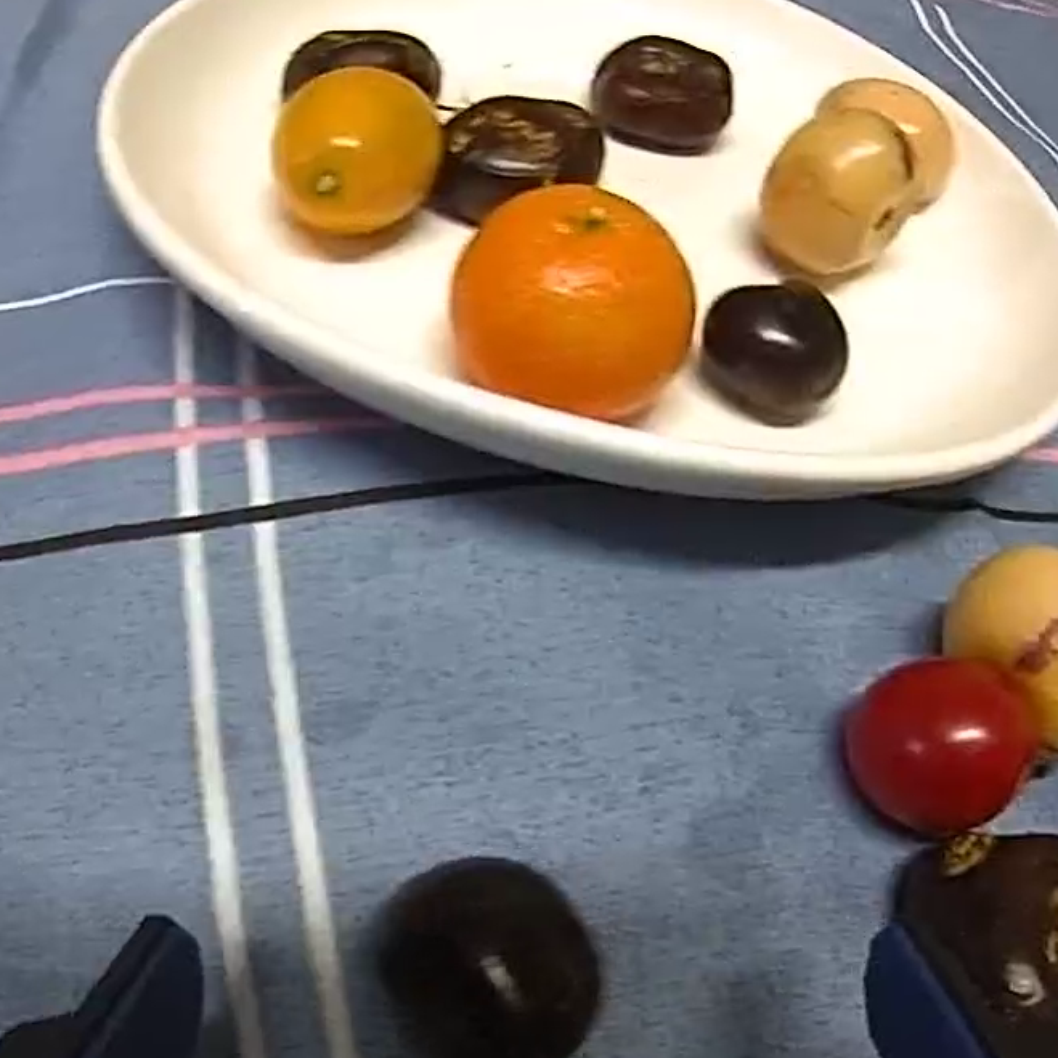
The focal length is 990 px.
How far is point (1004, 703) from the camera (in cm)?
15.3
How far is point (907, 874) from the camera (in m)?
0.159
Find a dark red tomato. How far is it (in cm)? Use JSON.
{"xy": [936, 737], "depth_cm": 14.9}
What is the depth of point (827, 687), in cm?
17.8
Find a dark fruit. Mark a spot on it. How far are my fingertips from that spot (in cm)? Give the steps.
Where the fingertips would meet: pixel (528, 915), depth ≈ 13.1 cm
Dark fruit: pixel (492, 970), depth ≈ 12.1 cm
Forward = object depth − fingertip depth = 12.1 − 13.1 = -1.0 cm
Right of the fingertips ≈ -0.5 cm
Down from the fingertips ≈ 0.5 cm
Distance = √(forward² + right² + down²) = √((-1.0)² + (-0.5)² + 0.5²) = 1.2 cm
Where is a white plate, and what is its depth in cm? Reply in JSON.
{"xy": [973, 325], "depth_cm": 23.2}
